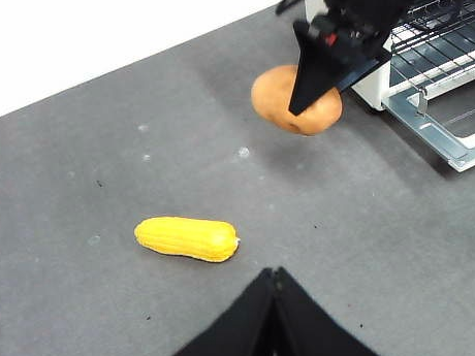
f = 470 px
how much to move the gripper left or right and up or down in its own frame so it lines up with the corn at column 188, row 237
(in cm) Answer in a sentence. To center the corn at column 188, row 237 on the tool axis, the gripper moves 9.9 cm left and 17.2 cm down.
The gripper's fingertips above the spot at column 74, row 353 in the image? Yes.
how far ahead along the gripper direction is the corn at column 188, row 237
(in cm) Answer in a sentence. For the fingertips to be even with the corn at column 188, row 237, the arm must advance 38.2 cm.
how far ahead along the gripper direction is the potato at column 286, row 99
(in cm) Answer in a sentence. For the fingertips to be even with the potato at column 286, row 99, the arm must advance 37.2 cm.
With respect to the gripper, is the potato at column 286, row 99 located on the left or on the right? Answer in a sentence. The potato at column 286, row 99 is positioned to the gripper's right.
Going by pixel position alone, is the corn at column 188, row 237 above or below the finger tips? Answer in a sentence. The corn at column 188, row 237 appears above the finger tips in the image.
